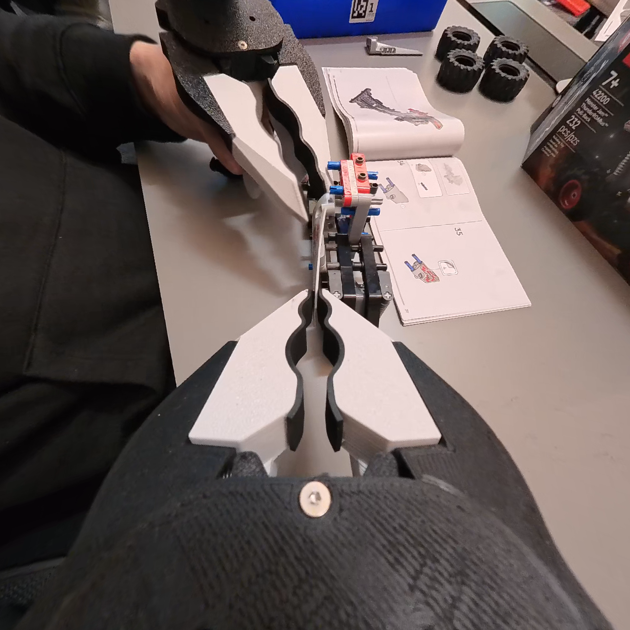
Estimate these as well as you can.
- Distance of the point at <496, 226> from the lens? (in mm)
- 279 mm.
- Tell me the distance between the camera and the grey panel at pixel <318, 238>. (in mm)
- 157 mm.
- What is the distance between the camera and the point at <86, 463>? (in mm)
- 222 mm.
- Okay, the point at <32, 338> versus the point at <166, 136>: which one's closer to the camera?
- The point at <32, 338>.
- Estimate the true distance between the grey panel at pixel <318, 238> and the point at <86, 463>. (in mm)
- 267 mm.
- distance camera the point at <503, 372>
(in mm)
- 217 mm.
